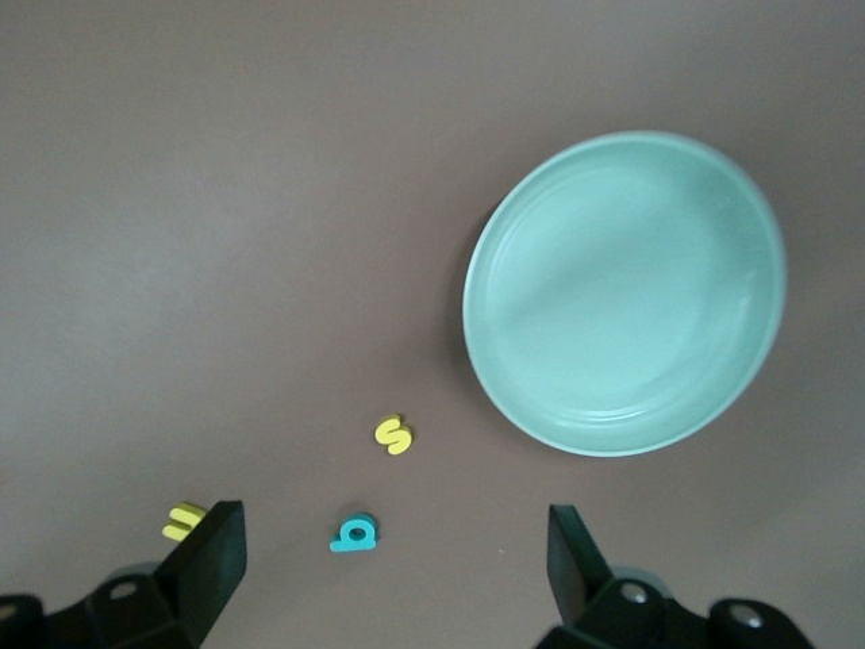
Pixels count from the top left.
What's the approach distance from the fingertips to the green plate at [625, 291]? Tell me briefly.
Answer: Roughly 7.0 inches ahead of the tips.
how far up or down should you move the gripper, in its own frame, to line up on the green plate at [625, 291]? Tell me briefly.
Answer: Move 2.4 inches up.
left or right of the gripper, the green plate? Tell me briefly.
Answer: right
